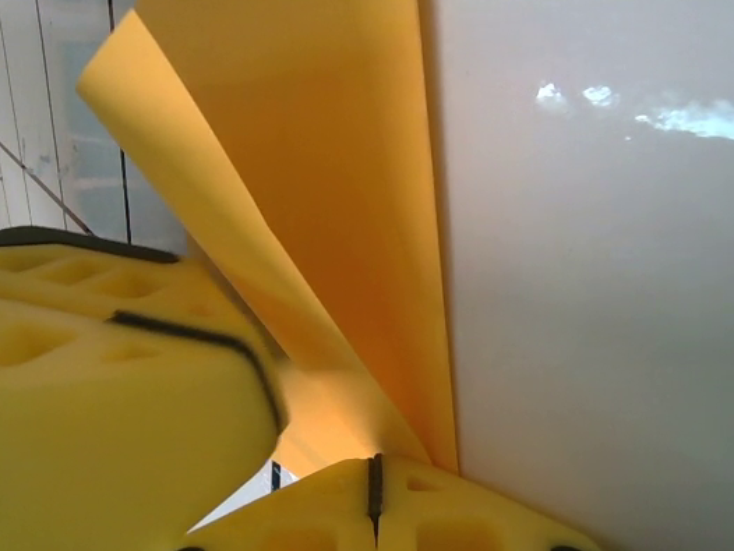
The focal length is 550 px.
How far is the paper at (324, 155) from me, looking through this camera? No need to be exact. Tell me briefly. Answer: Roughly 9 centimeters.
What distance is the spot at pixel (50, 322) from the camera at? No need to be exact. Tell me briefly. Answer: That's 7 centimeters.
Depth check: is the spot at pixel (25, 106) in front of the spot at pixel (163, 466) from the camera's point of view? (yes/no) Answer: No
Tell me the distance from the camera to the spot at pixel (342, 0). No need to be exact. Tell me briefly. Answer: About 8 centimeters.
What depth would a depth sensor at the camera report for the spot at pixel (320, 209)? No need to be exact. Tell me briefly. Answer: Somewhere near 9 centimeters.
